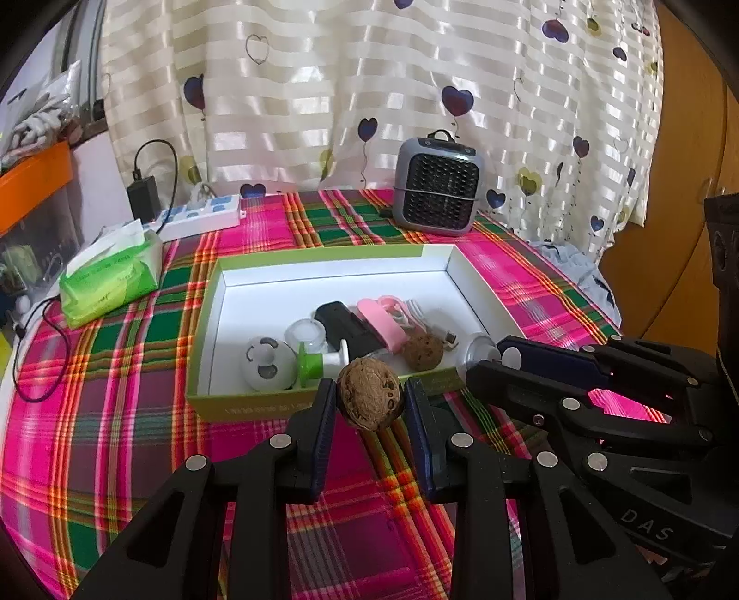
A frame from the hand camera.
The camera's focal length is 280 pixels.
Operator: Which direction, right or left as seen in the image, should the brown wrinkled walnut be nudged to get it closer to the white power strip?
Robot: Left.
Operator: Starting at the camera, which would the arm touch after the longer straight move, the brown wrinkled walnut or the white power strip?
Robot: The white power strip.
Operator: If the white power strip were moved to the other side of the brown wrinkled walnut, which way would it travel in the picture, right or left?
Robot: Right.
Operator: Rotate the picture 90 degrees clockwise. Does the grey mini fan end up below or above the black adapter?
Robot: Below.
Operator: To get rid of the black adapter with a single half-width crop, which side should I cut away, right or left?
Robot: Left.
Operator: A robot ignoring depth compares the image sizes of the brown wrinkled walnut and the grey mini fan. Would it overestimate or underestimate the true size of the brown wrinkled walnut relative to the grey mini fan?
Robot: Overestimate.
